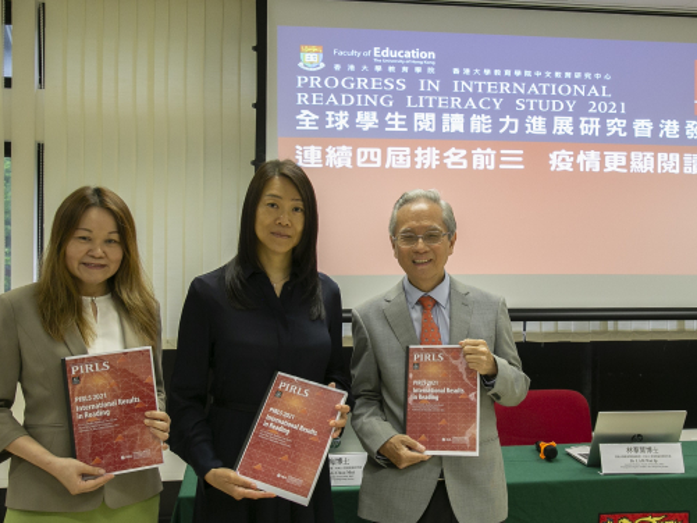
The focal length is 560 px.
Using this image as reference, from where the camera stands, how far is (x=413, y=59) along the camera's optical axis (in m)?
3.16

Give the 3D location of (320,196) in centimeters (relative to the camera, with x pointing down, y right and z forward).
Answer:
(-37, -16, 320)

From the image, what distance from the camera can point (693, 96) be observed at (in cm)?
324

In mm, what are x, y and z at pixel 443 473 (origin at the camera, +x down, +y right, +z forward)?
(567, 253, 1481)

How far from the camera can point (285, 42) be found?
3118 mm

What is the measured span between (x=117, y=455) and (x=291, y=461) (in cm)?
42

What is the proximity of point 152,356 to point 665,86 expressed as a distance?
3248 millimetres

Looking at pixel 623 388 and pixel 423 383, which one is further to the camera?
pixel 623 388

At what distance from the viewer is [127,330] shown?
1533 mm

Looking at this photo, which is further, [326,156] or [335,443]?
[326,156]

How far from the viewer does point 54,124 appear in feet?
10.5

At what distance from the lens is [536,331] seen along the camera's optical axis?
329cm

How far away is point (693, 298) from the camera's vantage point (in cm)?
326

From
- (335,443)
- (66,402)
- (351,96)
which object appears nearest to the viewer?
(66,402)

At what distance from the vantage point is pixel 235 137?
3.27m

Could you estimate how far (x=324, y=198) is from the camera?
3.20 m

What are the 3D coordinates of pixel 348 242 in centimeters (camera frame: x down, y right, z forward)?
(-11, 0, 320)

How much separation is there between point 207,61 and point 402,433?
8.45 feet

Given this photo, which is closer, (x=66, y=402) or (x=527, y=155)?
(x=66, y=402)

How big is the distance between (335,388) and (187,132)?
2.29 m

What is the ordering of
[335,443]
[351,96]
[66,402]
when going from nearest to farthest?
[66,402], [335,443], [351,96]

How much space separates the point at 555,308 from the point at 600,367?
2.21ft

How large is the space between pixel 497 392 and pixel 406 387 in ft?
0.80
